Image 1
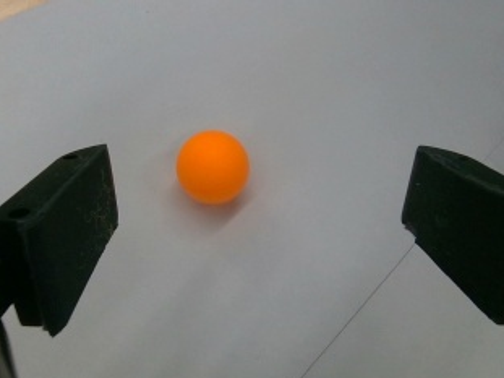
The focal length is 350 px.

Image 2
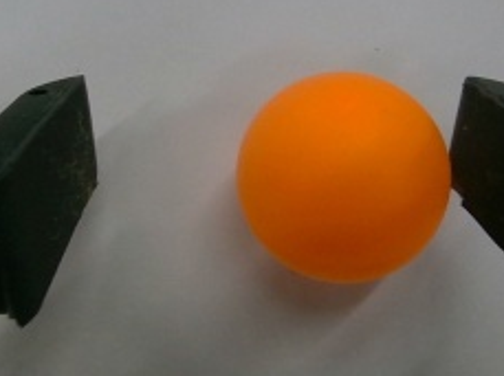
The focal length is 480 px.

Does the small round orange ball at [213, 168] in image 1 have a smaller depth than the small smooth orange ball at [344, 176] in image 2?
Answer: no
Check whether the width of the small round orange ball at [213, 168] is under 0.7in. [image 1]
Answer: no
